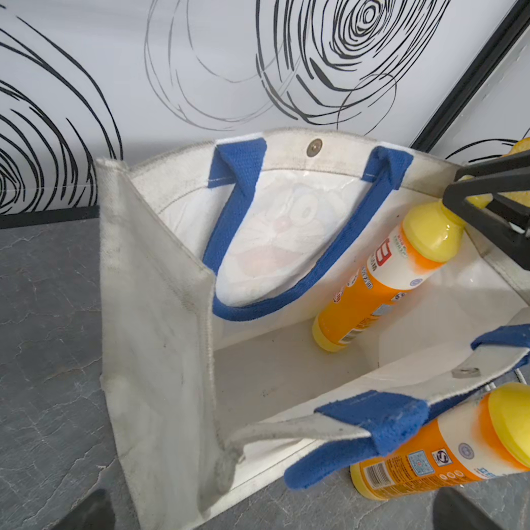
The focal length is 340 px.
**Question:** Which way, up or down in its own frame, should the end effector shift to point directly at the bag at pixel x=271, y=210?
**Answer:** up

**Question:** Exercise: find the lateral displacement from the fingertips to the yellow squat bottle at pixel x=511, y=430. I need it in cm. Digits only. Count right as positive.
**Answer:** 15.7

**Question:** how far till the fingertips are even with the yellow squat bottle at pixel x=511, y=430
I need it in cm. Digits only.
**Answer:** 10.3

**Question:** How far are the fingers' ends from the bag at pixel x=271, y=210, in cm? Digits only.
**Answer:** 21.4

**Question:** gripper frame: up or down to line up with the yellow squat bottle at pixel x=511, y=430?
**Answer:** down

